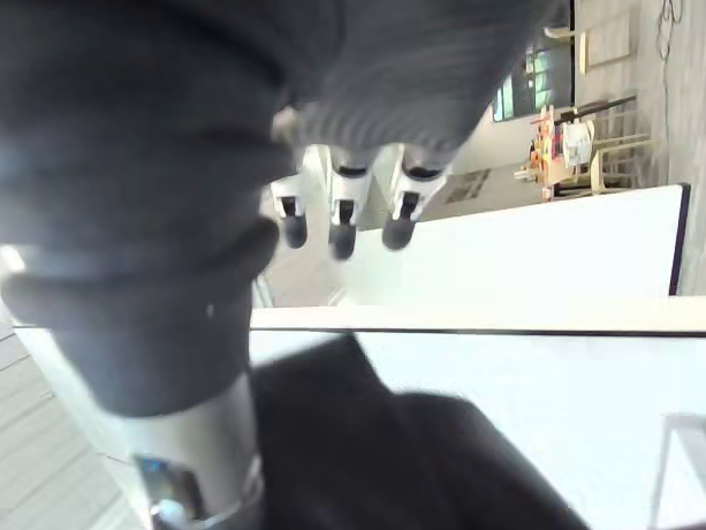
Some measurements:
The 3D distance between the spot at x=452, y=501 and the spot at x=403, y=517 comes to 13 mm.
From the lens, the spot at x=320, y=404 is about 95 mm away.
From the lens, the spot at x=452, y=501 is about 83 mm away.
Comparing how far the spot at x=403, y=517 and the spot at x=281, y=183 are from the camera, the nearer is the spot at x=403, y=517.
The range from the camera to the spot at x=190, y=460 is 65 mm.
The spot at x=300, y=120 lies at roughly 71 mm from the camera.
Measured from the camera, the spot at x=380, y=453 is 88 mm away.
